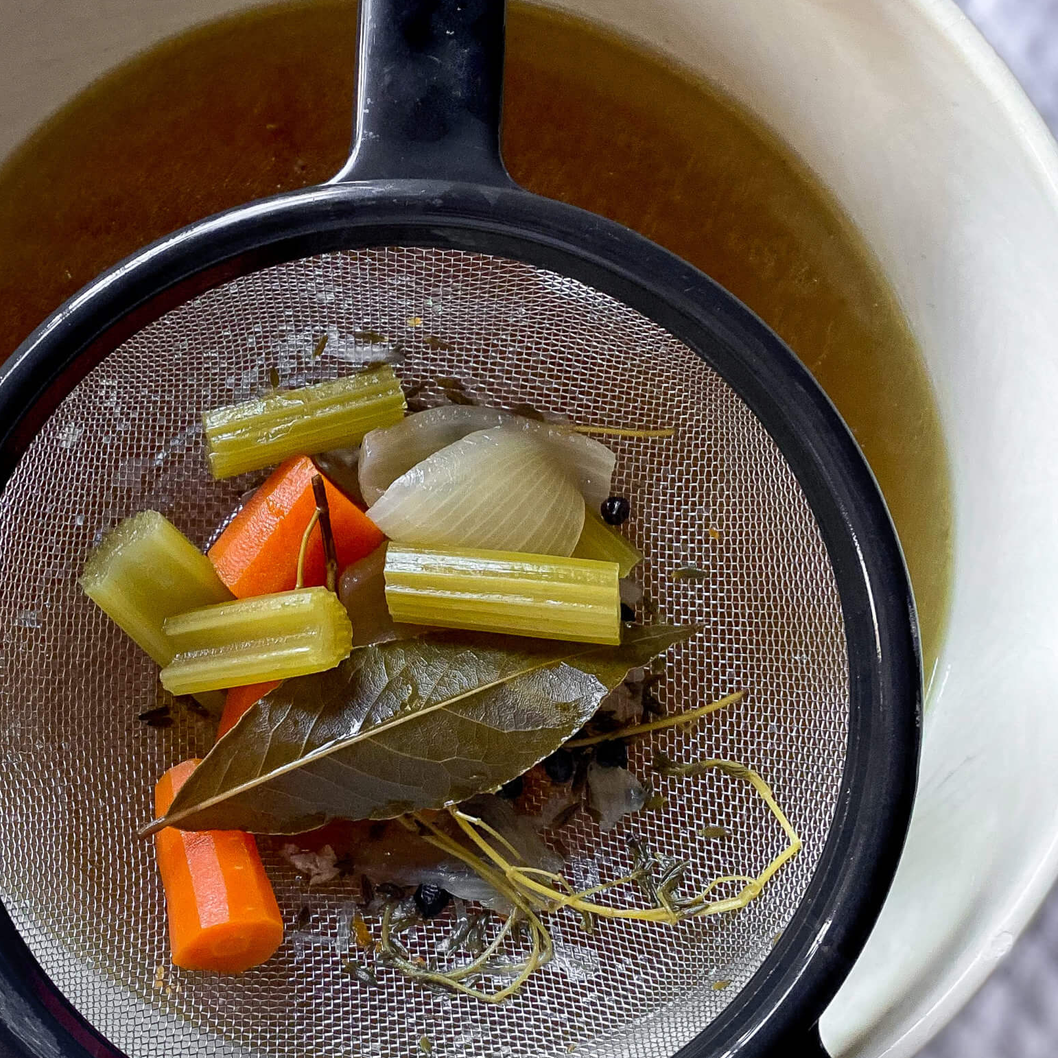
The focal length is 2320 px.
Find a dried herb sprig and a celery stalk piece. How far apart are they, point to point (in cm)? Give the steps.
Dried herb sprig: pixel (641, 877), depth ≈ 42.5 cm
Celery stalk piece: pixel (505, 592), depth ≈ 39.5 cm
Gap across the image ≈ 6.0 cm
Depth gap = 42.5 - 39.5 = 3.0 cm
Distance = √(gap across the image² + depth gap²) = √(6.0² + 3.0²) = 6.7 cm
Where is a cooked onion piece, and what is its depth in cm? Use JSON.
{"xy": [472, 420], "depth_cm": 42.8}
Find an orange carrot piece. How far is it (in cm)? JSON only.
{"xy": [213, 892], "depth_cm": 40.7}
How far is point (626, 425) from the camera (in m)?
0.438
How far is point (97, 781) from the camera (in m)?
0.428
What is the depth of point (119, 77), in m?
0.457
